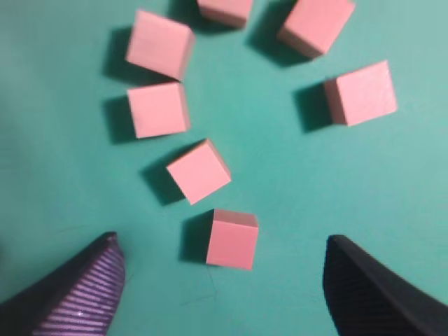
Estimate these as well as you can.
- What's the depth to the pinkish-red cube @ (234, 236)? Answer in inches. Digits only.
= 8.8
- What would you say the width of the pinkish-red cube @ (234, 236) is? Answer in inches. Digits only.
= 1.2
